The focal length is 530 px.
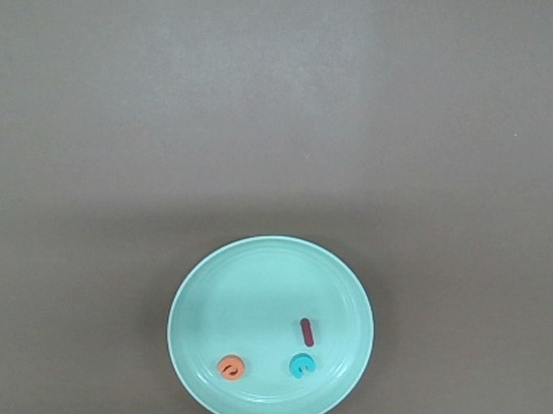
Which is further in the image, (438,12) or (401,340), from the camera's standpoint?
(401,340)

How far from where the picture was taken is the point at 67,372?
1.701 ft

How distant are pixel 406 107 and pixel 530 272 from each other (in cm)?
21.1

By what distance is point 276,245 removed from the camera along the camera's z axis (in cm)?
49.9

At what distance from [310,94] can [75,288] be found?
0.292 metres

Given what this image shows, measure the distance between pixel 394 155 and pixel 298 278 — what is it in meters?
0.150

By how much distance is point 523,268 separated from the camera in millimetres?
528

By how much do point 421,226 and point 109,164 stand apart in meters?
0.304

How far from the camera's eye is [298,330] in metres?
0.520

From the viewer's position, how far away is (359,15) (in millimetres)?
484

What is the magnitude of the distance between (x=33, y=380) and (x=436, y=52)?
1.659 ft

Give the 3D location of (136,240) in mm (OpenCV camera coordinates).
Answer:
(-134, 33, 503)

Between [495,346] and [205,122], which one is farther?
[495,346]

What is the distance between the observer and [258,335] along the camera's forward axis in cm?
52.0

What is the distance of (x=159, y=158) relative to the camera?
492 millimetres

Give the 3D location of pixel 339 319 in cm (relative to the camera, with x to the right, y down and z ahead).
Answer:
(6.2, 11.2, 51.8)

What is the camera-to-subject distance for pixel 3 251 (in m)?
0.497

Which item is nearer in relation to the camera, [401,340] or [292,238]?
[292,238]

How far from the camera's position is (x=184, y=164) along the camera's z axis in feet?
1.623

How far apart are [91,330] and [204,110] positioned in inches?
9.54

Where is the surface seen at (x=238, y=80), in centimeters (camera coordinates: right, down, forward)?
(-3.5, -11.4, 48.6)
